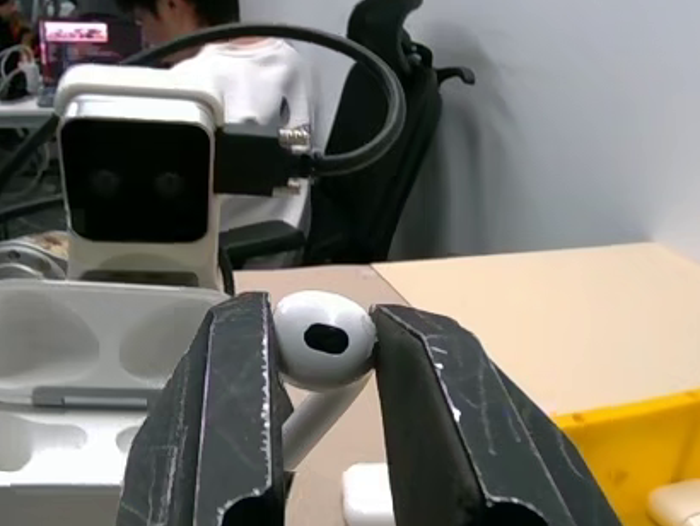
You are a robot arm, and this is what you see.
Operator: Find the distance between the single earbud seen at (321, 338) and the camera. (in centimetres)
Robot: About 9.8 cm.
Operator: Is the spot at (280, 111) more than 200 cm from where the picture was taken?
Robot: No.
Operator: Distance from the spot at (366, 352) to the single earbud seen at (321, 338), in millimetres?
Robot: About 7 mm.
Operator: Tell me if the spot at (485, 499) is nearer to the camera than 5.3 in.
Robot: Yes.
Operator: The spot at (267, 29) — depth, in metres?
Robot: About 0.255 m.
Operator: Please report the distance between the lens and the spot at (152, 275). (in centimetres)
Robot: About 18.8 cm.
